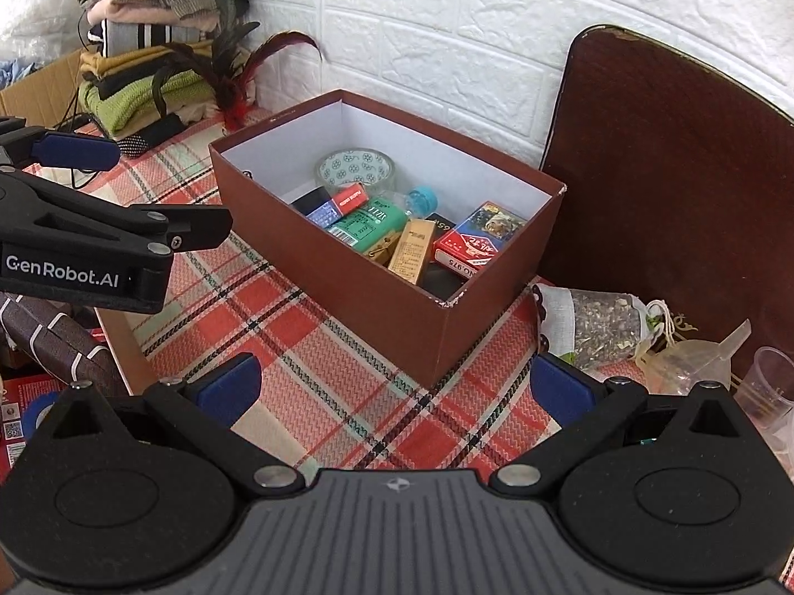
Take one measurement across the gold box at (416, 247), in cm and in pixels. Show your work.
Actual size ≈ 2.8 cm
Edges: (399, 240), (432, 255)
Size in pixels = √((432 − 399)² + (255 − 240)²) = 36 px
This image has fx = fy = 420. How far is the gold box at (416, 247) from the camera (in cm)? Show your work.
Depth = focal length × actual size ÷ size in pixels = 420 × 2.8 ÷ 36 = 32.7 cm
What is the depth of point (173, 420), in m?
0.07
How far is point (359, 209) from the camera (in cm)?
37.6
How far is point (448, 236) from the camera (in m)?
0.35
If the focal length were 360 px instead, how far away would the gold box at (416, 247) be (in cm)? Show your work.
Depth = focal length × actual size ÷ size in pixels = 360 × 2.8 ÷ 36 = 28.0 cm
